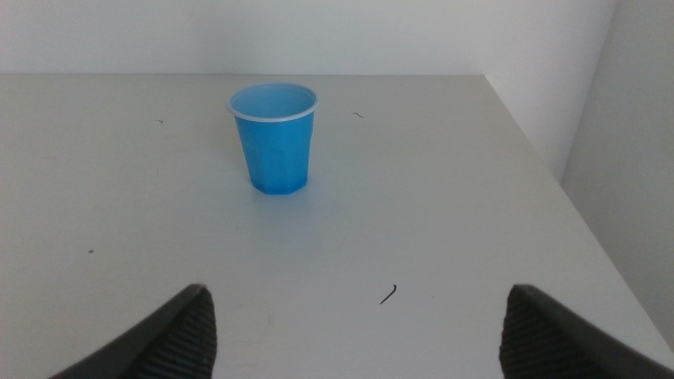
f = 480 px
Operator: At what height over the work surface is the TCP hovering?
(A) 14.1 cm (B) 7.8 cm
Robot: (A)
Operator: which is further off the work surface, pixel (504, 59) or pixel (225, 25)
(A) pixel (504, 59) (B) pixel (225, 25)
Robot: (B)
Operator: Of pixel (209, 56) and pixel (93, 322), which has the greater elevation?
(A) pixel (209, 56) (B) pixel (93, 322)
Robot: (A)
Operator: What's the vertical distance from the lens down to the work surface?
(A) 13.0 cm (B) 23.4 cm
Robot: (B)
